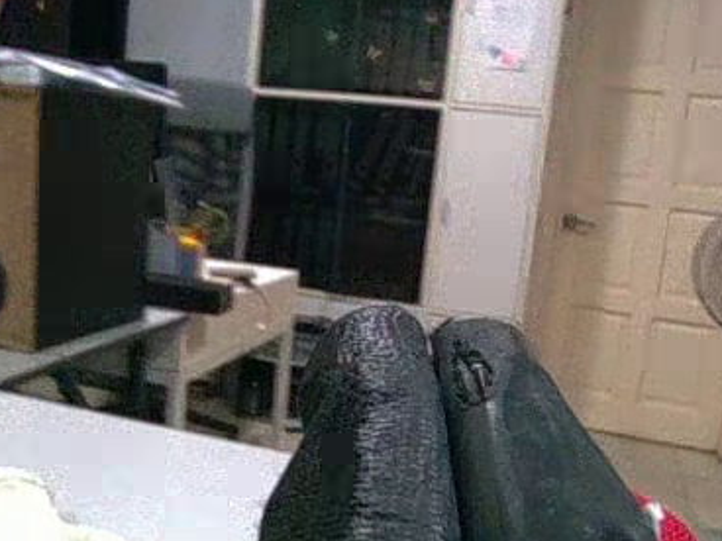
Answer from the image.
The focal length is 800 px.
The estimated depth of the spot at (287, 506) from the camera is 68 mm.
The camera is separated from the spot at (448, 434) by 73 mm.
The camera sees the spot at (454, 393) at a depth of 76 mm.
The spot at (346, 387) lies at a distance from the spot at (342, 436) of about 6 mm.
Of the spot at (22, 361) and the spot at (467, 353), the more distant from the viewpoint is the spot at (22, 361).
